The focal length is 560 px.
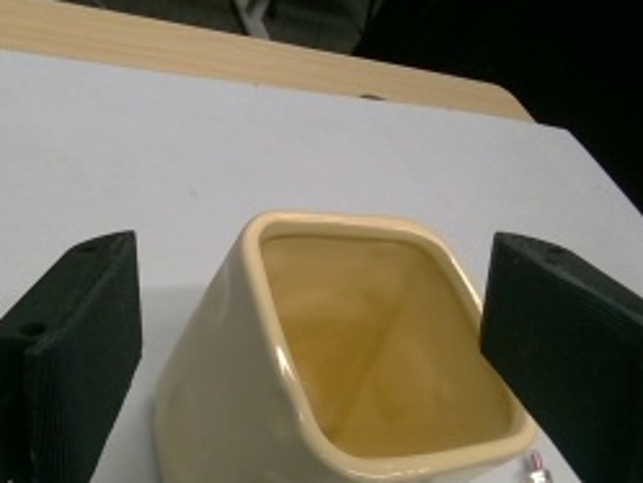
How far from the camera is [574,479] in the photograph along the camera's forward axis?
315 millimetres

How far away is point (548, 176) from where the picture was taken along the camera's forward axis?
547 millimetres

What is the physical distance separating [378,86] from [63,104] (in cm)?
31.5

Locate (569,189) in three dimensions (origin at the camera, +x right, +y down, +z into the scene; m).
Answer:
(0.233, -0.048, 0.551)

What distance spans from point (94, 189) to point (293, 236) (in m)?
0.15

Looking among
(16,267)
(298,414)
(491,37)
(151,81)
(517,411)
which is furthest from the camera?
(491,37)

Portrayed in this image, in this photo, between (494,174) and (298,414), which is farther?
(494,174)

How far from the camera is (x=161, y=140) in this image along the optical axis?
32.7cm

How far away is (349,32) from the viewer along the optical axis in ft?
6.79

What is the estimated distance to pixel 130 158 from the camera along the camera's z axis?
305 mm

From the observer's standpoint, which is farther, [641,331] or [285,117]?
[285,117]

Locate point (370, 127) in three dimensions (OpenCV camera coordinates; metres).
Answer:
(0.037, -0.088, 0.447)

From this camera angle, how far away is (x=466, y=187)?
46.0cm

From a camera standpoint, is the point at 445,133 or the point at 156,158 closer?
the point at 156,158

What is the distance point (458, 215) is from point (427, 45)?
101.3 centimetres

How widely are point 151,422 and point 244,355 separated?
0.314 feet

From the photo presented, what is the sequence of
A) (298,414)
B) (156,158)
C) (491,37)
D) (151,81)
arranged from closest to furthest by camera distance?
(298,414), (156,158), (151,81), (491,37)

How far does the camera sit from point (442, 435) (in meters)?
0.19

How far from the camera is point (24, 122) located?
0.29 meters

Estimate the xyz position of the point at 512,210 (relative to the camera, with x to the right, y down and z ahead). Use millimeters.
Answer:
(155, -25, 472)

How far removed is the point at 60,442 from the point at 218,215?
0.24m

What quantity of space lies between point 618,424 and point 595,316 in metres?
0.01

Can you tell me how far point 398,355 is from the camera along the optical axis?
21.3cm
